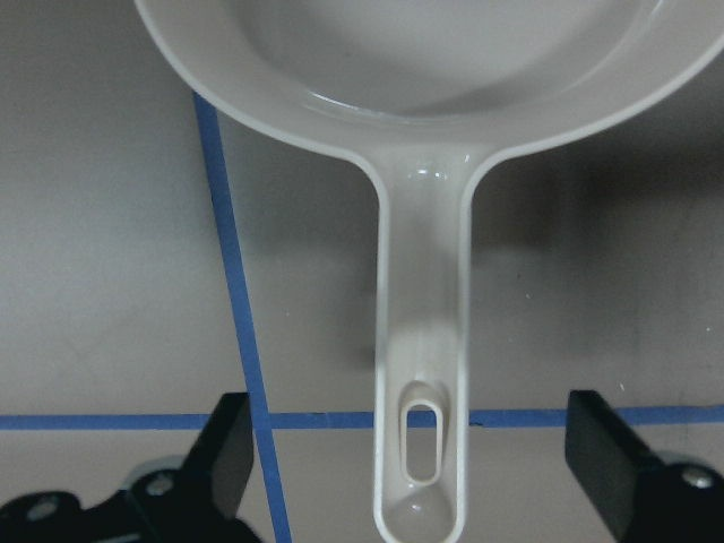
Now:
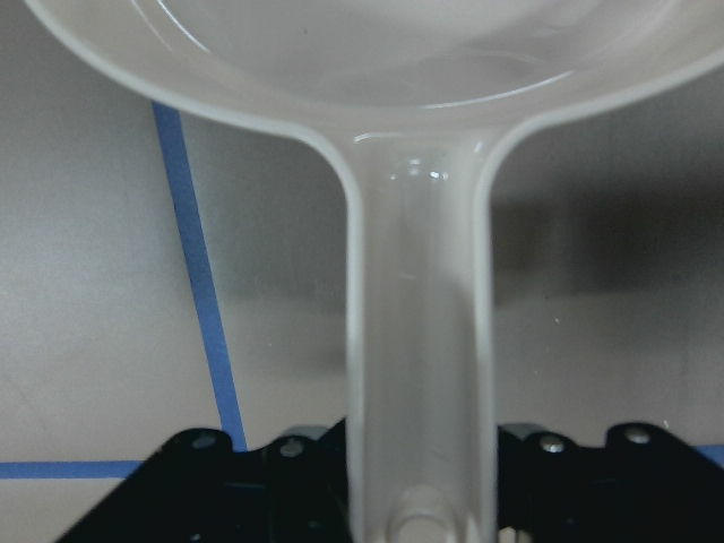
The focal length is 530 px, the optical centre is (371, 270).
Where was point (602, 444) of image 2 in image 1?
[566, 406]
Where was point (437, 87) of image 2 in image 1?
[427, 101]
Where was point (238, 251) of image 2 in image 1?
[263, 235]
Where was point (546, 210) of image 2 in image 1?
[518, 203]
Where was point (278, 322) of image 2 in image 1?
[295, 295]
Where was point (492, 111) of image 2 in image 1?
[472, 121]
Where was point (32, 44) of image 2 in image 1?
[100, 64]
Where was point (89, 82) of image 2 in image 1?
[146, 94]
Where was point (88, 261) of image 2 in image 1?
[139, 242]
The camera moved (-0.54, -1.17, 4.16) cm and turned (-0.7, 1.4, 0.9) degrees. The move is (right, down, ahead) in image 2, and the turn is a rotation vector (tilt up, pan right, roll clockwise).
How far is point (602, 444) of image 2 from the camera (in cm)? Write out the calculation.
Match in image 1: (566, 406)
Lens distortion: small
With the camera's turn undone = (566, 406) rotated by (0.7, -1.4, -0.9) degrees = (553, 395)
Shift in x = 553 - 602 = -49 px
Pixels from centre = 553 - 371 = 182 px
Depth = (focal length * move right - pixels from centre * move ahead) / shift = (530 * (-0.54) - 182 * 4.16) / (-49) = (-286.2 - 757.12) / (-49) = -1043.32 / (-49) = 21.3 cm
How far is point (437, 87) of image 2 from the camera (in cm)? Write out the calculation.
Match in image 1: (427, 101)
Lens distortion: small
With the camera's turn undone = (427, 101) rotated by (0.7, -1.4, -0.9) degrees = (411, 93)
Shift in x = 411 - 437 = -26 px
Pixels from centre = 411 - 371 = 40 px
Depth = (focal length * move right - pixels from centre * move ahead) / shift = (530 * (-0.54) - 40 * 4.16) / (-26) = (-286.2 - 166.4) / (-26) = -452.6 / (-26) = 17.4 cm
